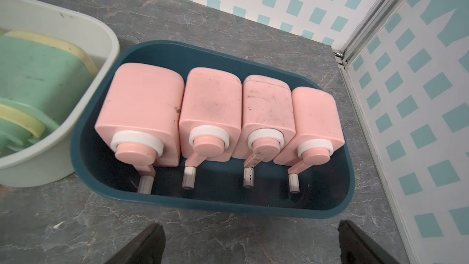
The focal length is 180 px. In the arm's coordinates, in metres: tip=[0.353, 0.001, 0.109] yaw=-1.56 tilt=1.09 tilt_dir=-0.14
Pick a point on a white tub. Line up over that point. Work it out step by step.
White tub: pixel (41, 164)
Where the gripper would land: (222, 251)
Offset right in the picture ≈ -0.148 m
Offset up in the picture ≈ 0.045 m
Picture right, in the arm's axes = (cos(yaw), sin(yaw)) = (cos(-1.56), sin(-1.56)) = (0.011, -1.000)
Picture up, in the arm's axes = (-sin(yaw), cos(yaw)) = (1.000, 0.011)
Move = offset right × picture right + offset up × picture up = -0.148 × (0.011, -1.000) + 0.045 × (1.000, 0.011) = (0.043, 0.148) m
Target = tip + move = (0.353, 0.001) + (0.043, 0.148) = (0.396, 0.149) m
Distance to move = √(0.043² + 0.148²) = 0.154 m
Lined up before moving (within 0.02 m)? 0.154 ≥ 0.02, so no
